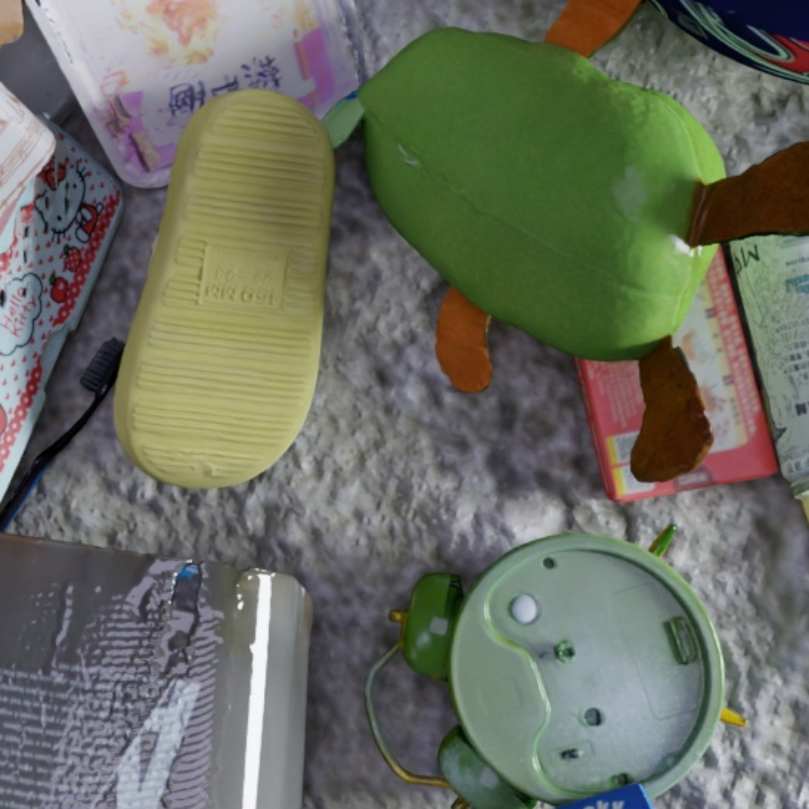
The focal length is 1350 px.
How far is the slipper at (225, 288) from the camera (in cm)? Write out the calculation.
Edge pixels: (288, 96), (190, 488)
Real size across the view ≈ 19.3 cm
Size in the image = sqrt((288 - 190)^2 + (488 - 96)^2) = 404 px
Depth = focal length * real size / size in the image = 1350 * 19.3 / 404 = 64.5 cm
